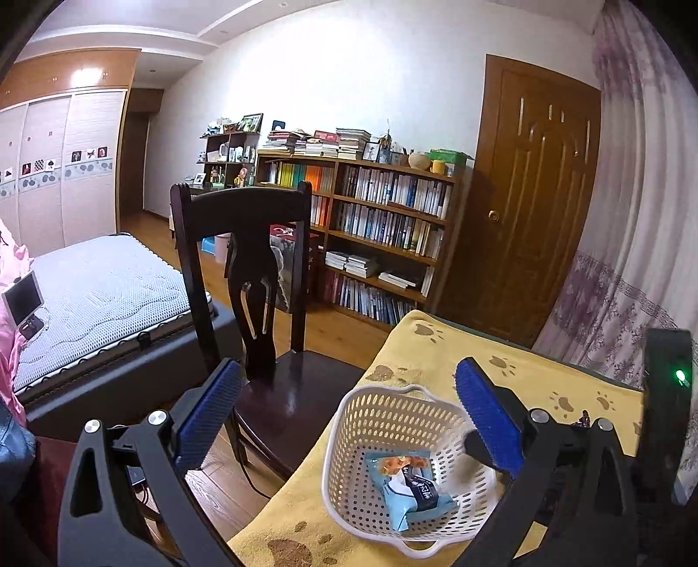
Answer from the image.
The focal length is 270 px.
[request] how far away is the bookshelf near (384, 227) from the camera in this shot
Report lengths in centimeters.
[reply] about 172.4 centimeters
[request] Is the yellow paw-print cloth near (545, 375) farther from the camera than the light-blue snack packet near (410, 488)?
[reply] yes
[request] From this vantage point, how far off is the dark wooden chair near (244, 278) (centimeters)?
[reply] about 62.0 centimeters
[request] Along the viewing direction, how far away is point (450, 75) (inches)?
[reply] about 51.4 inches
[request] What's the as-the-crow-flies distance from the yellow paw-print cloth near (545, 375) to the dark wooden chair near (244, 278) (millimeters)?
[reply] about 715 millimeters
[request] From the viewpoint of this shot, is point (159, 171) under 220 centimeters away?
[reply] no
